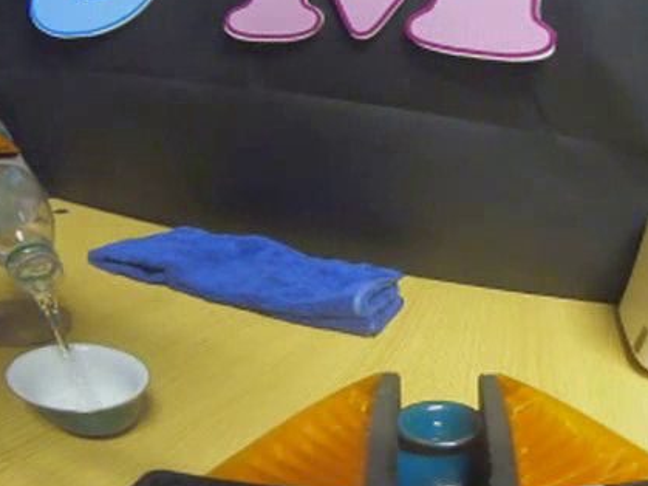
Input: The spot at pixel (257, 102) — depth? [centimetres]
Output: 59.6
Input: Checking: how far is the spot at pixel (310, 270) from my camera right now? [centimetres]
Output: 56.0
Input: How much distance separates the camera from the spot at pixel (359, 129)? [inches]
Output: 22.0
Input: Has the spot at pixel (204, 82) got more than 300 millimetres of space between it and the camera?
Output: yes
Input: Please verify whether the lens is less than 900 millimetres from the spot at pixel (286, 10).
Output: yes
